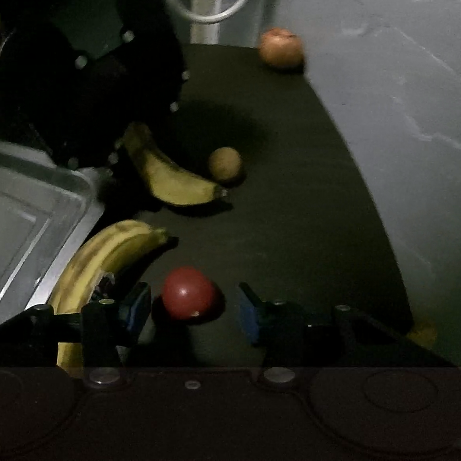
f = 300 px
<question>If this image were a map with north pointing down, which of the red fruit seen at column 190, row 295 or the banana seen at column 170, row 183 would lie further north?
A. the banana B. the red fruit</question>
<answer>B.</answer>
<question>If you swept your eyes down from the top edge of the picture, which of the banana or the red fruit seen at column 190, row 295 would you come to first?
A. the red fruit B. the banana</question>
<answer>B.</answer>
